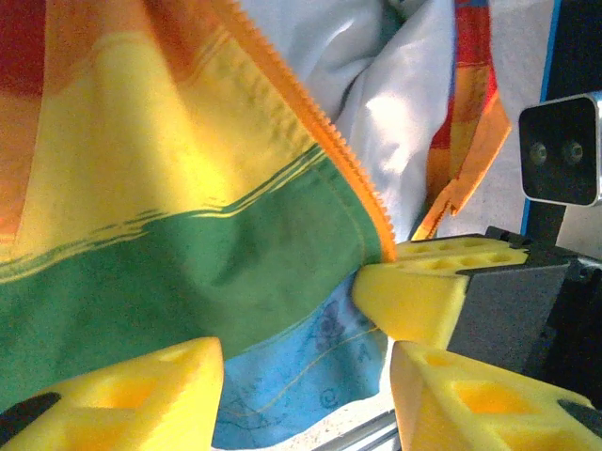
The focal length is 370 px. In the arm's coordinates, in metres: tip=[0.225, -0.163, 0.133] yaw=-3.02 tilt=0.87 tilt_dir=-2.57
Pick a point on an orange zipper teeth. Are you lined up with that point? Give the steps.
Orange zipper teeth: pixel (329, 133)
Going straight down, the gripper lands at: (135, 277)
Error right in the picture ~ 0.041 m
Error up in the picture ~ 0.062 m
Picture right, in the arm's axes = (cos(yaw), sin(yaw)) = (cos(-3.02), sin(-3.02)) = (-0.993, -0.121)
Picture up, in the arm's axes = (-sin(yaw), cos(yaw)) = (0.121, -0.993)
Move = error right * picture right + error up * picture up = 0.041 * (-0.993, -0.121) + 0.062 * (0.121, -0.993) = (-0.033, -0.067) m
New position = tip + move = (0.225, -0.163) + (-0.033, -0.067) = (0.192, -0.230) m
Length of the move = sqrt((-0.033)**2 + (-0.067)**2) = 0.075 m
Lined up (within 0.02 m)? 0.075 >= 0.02, so no
